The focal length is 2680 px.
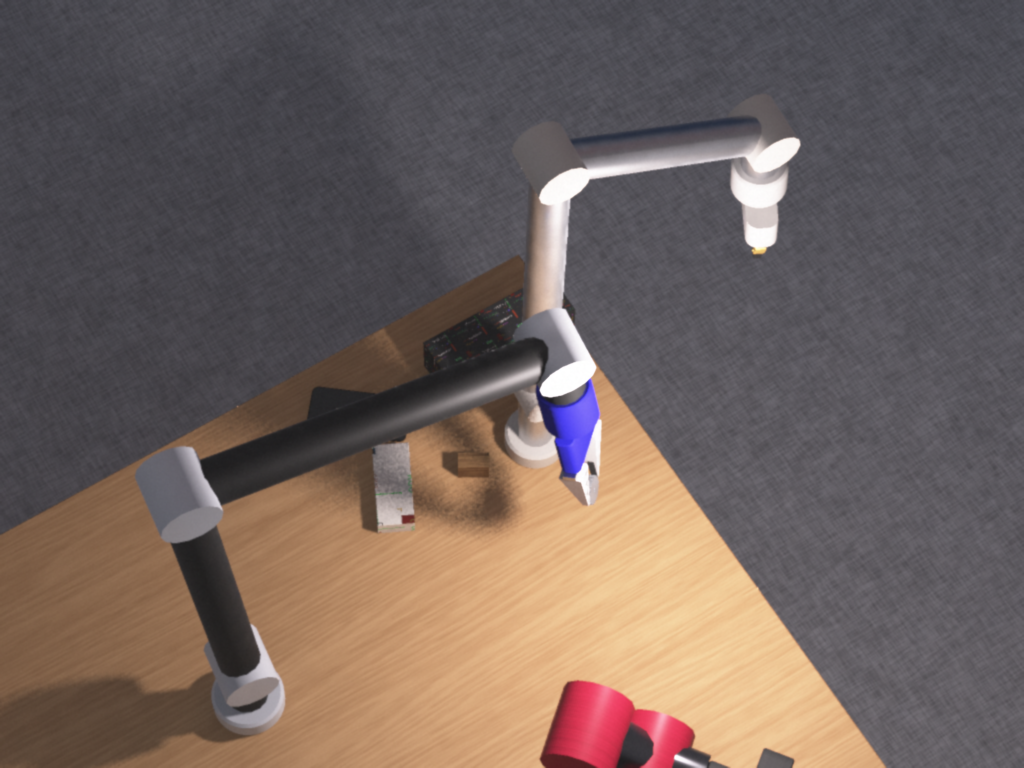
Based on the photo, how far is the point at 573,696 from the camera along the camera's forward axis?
327.4 cm

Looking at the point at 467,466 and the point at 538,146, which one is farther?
the point at 467,466

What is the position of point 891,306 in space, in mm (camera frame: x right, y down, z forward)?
(693, -142, 4899)

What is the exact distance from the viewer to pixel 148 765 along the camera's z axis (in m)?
3.532

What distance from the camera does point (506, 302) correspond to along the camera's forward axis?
12.361 ft

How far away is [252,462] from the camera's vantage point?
297.1 centimetres

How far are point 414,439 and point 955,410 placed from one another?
4.615ft

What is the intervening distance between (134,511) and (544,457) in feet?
1.870

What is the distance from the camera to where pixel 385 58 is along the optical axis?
16.824 ft

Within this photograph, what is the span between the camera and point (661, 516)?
370.2cm

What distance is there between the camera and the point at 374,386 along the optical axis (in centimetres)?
378.7

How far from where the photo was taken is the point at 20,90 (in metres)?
5.085

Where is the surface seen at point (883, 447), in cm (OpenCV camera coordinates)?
(66.1, 11.3, 477.0)

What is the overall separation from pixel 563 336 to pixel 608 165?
22.4 centimetres

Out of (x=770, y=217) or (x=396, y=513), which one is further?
(x=396, y=513)

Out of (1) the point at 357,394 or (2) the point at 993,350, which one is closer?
(1) the point at 357,394

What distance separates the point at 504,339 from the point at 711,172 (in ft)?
4.523
